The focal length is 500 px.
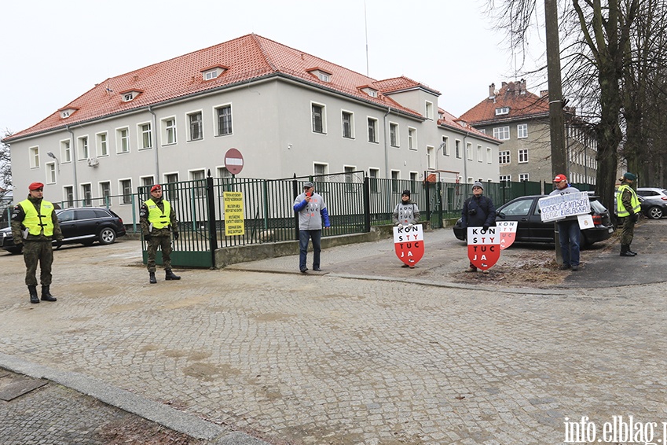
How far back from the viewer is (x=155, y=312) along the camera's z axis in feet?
23.6

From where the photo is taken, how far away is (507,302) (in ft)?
23.6

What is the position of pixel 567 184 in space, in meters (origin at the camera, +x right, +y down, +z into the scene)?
(4.63, -0.75, 9.79)

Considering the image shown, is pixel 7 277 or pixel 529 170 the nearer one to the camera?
pixel 7 277

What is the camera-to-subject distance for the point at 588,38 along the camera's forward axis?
690 inches

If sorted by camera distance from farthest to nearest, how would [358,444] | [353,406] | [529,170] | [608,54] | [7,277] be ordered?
1. [529,170]
2. [608,54]
3. [7,277]
4. [353,406]
5. [358,444]

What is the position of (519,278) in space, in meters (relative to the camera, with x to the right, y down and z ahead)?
(3.43, 1.03, 9.09)

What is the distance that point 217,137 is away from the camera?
2642 centimetres

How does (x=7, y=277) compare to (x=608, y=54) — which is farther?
(x=608, y=54)

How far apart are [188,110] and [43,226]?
805 inches

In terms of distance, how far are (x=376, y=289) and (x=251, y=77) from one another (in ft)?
62.1

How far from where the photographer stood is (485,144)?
47.8 metres

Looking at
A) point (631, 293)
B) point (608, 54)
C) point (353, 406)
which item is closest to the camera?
point (353, 406)

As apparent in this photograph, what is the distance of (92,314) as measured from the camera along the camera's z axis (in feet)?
23.9

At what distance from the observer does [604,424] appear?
3.25 meters

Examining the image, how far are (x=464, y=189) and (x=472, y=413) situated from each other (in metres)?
23.7

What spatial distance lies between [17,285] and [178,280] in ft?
11.8

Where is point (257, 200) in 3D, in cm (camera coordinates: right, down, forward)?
(-207, -59, 1349)

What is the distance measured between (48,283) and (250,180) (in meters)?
5.62

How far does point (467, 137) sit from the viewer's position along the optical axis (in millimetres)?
44270

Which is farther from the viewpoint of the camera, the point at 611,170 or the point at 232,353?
the point at 611,170

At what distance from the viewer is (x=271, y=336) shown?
18.6 ft

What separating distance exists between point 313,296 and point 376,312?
1.61 metres
